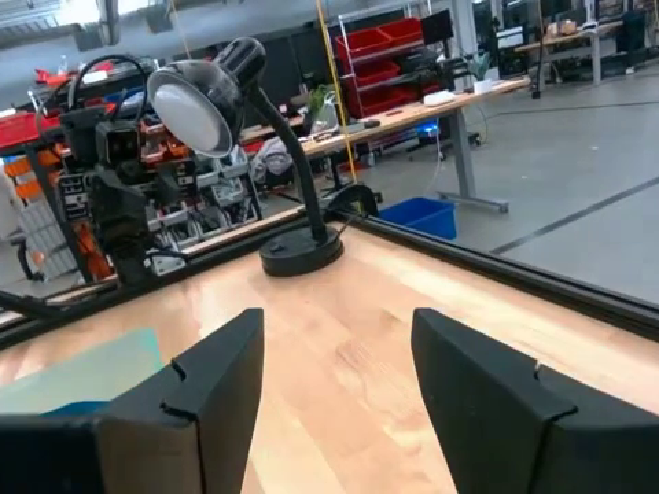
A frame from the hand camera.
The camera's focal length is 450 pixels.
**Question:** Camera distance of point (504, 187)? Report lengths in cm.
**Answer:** ~332.2 cm.

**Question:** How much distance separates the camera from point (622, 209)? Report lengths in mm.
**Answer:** ~2558 mm.

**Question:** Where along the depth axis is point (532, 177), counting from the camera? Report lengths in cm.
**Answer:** ~339.5 cm.

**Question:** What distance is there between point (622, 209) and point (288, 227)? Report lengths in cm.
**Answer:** ~244.2 cm.

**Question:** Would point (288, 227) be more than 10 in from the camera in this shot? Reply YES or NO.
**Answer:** YES.

